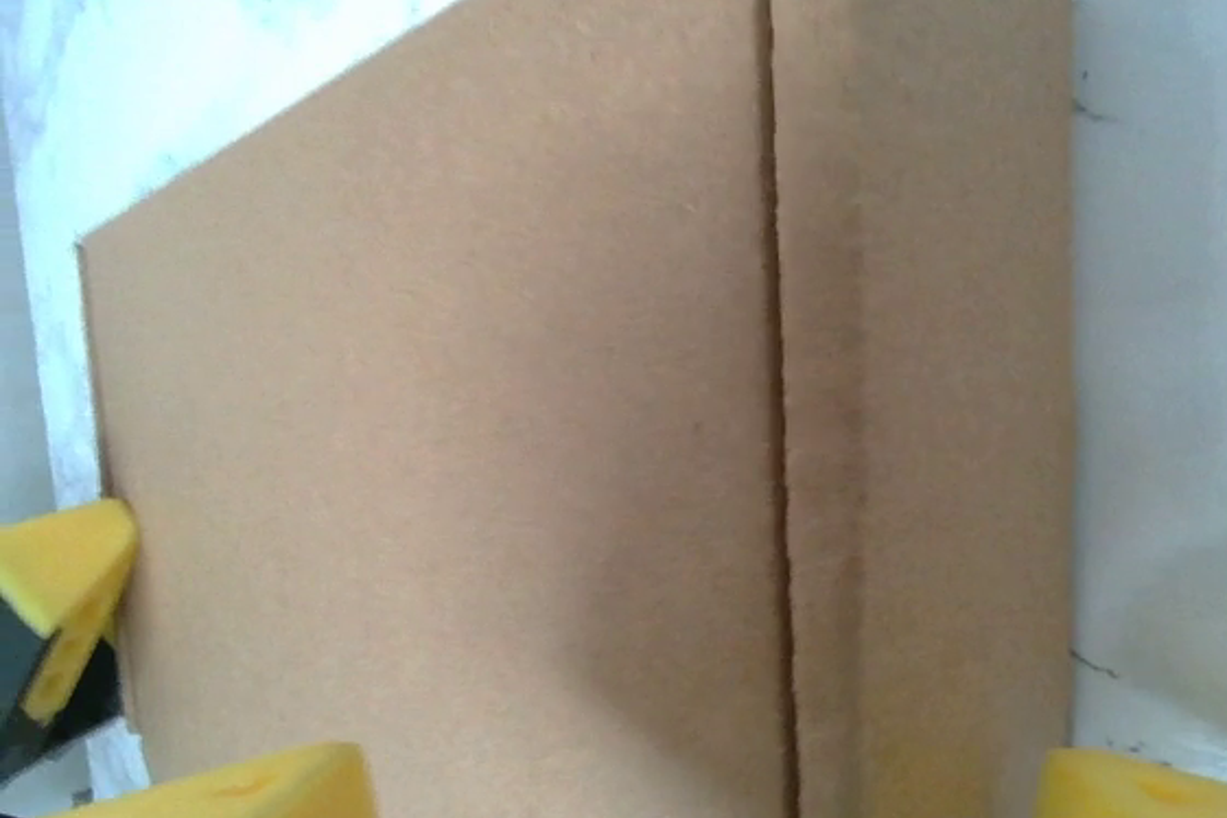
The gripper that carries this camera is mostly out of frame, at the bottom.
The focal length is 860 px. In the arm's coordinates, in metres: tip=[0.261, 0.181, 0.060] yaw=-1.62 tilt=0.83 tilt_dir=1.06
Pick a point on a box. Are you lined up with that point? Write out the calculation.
Box: at (440, 407)
Going straight down, the gripper lands at: (705, 787)
Error right in the image ≈ -0.045 m
Error up in the image ≈ 0.041 m
Image right, in the arm's axes = (cos(yaw), sin(yaw)) = (cos(-1.62), sin(-1.62)) = (-0.049, -0.999)
Image up, in the arm's axes = (-sin(yaw), cos(yaw)) = (0.999, -0.049)
Move = error right × image right + error up × image up = -0.045 × (-0.049, -0.999) + 0.041 × (0.999, -0.049) = (0.043, 0.043) m
Target = tip + move = (0.261, 0.181) + (0.043, 0.043) = (0.304, 0.224) m
Length of the move = √(0.043² + 0.043²) = 0.061 m
Lined up (within 0.02 m)? 0.061 ≥ 0.02, so no
